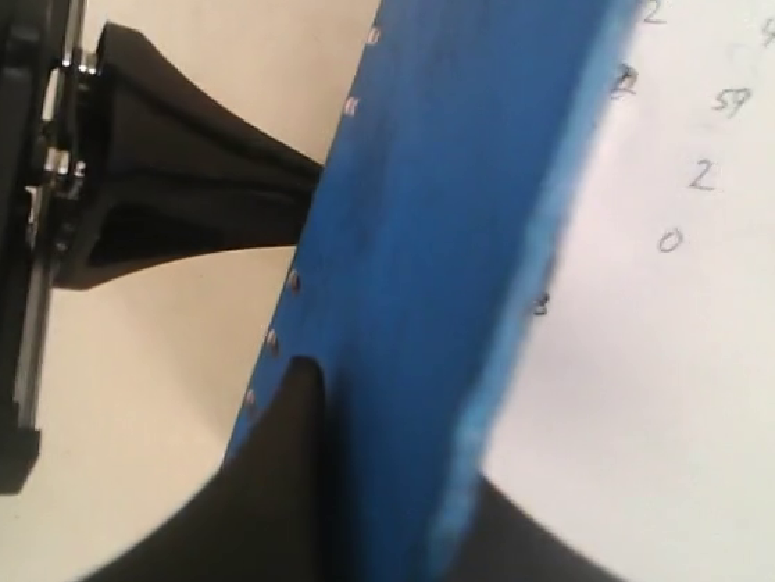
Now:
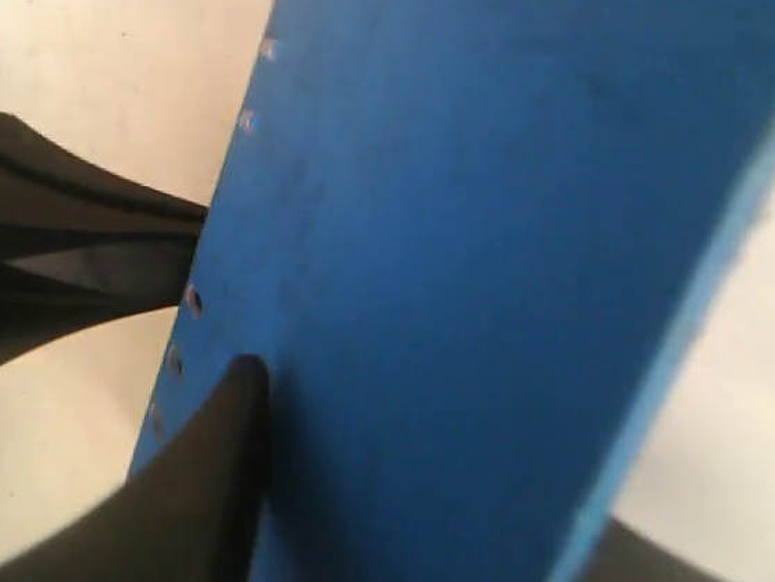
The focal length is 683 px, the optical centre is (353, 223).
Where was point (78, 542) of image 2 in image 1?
on the gripper
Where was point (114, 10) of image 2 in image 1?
out of view
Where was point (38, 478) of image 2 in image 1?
[57, 346]
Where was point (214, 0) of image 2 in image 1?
out of view
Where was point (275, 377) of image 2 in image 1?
on the gripper
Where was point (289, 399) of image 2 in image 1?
on the gripper
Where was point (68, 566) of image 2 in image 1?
on the gripper
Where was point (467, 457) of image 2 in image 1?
on the gripper
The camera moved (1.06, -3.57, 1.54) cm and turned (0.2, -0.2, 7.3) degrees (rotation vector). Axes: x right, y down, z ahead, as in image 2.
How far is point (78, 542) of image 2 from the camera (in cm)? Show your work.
In image 1: it moves with the camera, so can't triangulate
Depth ≈ 6.6 cm
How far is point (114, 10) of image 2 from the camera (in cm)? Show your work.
In image 1: out of view, so can't triangulate
Depth ≈ 27.4 cm
